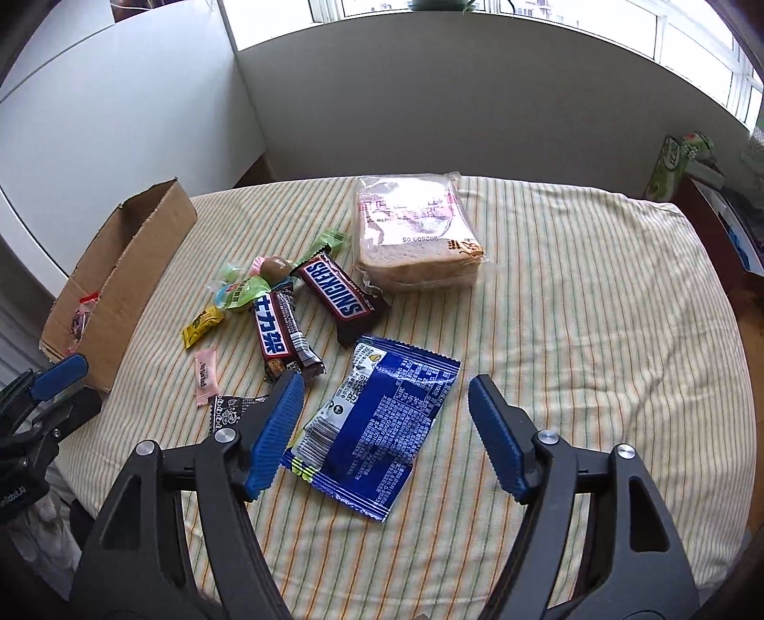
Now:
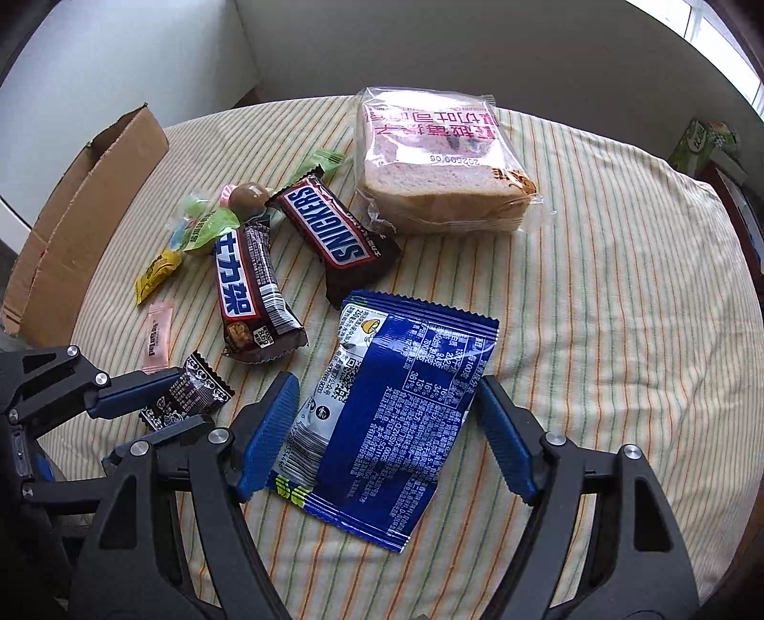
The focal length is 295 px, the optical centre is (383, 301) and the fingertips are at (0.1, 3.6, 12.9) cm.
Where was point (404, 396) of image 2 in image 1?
[394, 403]
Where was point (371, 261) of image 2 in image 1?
[367, 314]
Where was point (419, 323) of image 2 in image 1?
[406, 359]
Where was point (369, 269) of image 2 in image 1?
[366, 320]
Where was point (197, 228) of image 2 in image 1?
[237, 291]
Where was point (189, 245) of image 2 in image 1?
[232, 304]
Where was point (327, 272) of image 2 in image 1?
[337, 323]
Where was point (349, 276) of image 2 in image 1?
[353, 326]
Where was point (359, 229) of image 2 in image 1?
[358, 292]
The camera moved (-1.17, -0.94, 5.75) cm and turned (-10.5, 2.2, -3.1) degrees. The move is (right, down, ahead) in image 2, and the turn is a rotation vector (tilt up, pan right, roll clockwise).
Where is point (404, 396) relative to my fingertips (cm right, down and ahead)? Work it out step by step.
Same point in image 1: (394, 403)
Lens distortion: small
With the camera's turn undone = (394, 403) rotated by (10.5, -2.2, 3.1) degrees = (379, 346)
Shift in y = 346 - 396 = -50 px
Pixels from centre = 346 - 301 = 45 px
Depth = (focal length * move down - pixels from centre * move ahead) / shift = (295 * (-0.94) - 45 * 5.75) / (-50) = (-277.3 - 258.75) / (-50) = -536.05 / (-50) = 10.7 cm
Right of the camera ~ 0.8 cm
Down from the camera ~ 3.6 cm
Offset = (right, down, depth) - fingertips = (0.8, 3.6, 10.7) - (0.1, 3.6, 12.9) = (0.7, 0.0, -2.2) cm
Between the fingers? yes
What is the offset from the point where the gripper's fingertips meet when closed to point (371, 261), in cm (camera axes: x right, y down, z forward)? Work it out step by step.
Same point in image 1: (367, 314)
Lens distortion: small
With the camera's turn undone = (367, 314) rotated by (10.5, -2.2, 3.1) degrees = (356, 258)
Shift in x = 356 - 371 = -15 px
Pixels from centre = 356 - 383 = -27 px
Depth = (focal length * move right - pixels from centre * move ahead) / shift = (295 * (-1.17) - (-27) * 5.75) / (-15) = (-345.15 - (-155.25)) / (-15) = -189.9 / (-15) = 12.7 cm
Right of the camera = (x - centre x) * depth / focal length = (371 - 383) * 12.7 / 295 = -0.5 cm
Down from the camera = (y - centre y) * depth / focal length = (261 - 301) * 12.7 / 295 = -1.7 cm
Offset = (right, down, depth) - fingertips = (-0.5, -1.7, 12.7) - (0.1, 3.6, 12.9) = (-0.6, -5.3, -0.2) cm
Between the fingers? no
